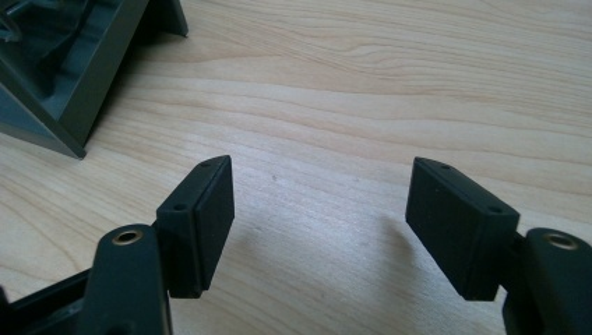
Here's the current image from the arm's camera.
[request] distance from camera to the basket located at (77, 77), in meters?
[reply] 0.125 meters
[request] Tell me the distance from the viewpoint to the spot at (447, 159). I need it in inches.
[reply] 5.1 inches
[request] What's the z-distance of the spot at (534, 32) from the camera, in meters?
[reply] 0.174 meters
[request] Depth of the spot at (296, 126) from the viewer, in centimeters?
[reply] 14.0 centimeters
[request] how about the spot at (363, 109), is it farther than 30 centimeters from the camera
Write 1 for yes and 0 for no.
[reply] 0
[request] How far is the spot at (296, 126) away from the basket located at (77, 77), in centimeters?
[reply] 9.4 centimeters
